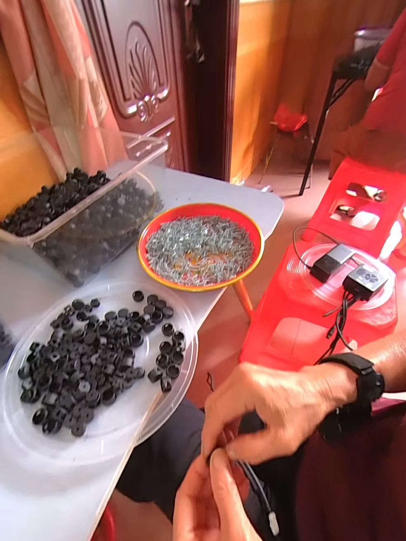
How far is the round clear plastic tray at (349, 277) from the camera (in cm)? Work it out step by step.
Edge pixels: (286, 269), (395, 289)
Real span ≈ 31.6 cm
Span in pixels = √((395 − 286)² + (289 − 269)²) = 111 px
Focal length ≈ 240 px
Depth = focal length × real span ÷ span in pixels = 240 × 31.6 ÷ 111 = 68.3 cm
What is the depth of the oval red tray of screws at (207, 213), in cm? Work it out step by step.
Edge pixels: (137, 247), (264, 247)
Real span ≈ 23.0 cm
Span in pixels = 264 − 137 = 127 px
Depth = focal length × real span ÷ span in pixels = 240 × 23.0 ÷ 127 = 43.5 cm
